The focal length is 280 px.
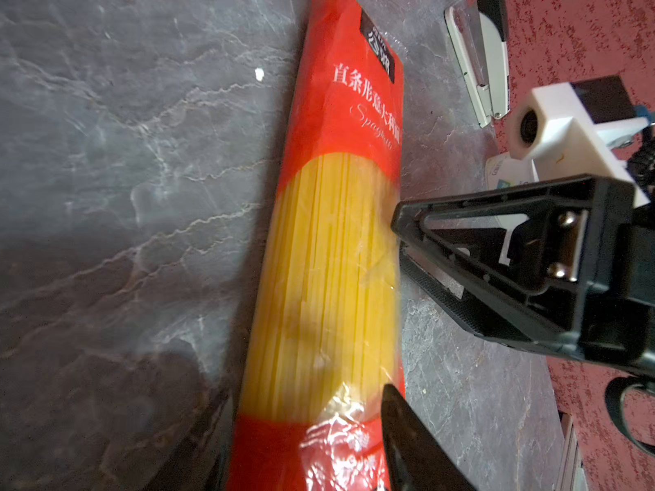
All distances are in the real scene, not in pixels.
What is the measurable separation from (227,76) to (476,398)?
0.305 meters

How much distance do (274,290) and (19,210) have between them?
0.265 feet

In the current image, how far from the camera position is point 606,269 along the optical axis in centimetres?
11.4

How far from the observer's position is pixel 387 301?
0.131 metres

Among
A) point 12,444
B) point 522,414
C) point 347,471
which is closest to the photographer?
point 12,444

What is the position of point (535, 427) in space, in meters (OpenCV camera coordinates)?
(0.256, 0.211, 0.364)

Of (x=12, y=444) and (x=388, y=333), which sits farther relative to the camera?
(x=388, y=333)

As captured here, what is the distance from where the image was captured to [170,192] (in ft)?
0.335

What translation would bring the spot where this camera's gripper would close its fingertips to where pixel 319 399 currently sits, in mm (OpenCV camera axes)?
(5, 1, 5)

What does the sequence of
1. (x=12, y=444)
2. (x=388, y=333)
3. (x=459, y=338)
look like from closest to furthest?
(x=12, y=444) < (x=388, y=333) < (x=459, y=338)

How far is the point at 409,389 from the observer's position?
7.55 inches

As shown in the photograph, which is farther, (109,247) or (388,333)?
(388,333)

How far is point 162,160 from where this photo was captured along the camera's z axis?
0.102 metres

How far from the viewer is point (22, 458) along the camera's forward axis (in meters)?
0.066

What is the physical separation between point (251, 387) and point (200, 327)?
28 millimetres

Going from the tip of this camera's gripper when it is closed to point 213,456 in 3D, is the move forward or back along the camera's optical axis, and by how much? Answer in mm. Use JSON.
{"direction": "back", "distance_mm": 22}

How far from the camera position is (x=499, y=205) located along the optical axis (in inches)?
5.14

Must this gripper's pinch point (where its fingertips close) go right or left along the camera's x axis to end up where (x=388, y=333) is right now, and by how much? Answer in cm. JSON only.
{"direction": "right", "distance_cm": 3.5}

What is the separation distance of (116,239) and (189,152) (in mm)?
43

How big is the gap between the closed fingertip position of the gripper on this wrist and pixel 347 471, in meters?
0.026

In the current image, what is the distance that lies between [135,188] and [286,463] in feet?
0.338

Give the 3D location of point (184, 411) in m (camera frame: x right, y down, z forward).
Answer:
(-0.051, 0.055, 0.094)

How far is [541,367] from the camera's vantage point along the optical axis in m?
0.428

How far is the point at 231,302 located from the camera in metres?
0.113

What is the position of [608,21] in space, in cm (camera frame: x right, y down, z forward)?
(39.0, -29.3, 41.5)

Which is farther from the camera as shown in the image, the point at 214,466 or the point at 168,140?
the point at 168,140

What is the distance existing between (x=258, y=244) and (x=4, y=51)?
98mm
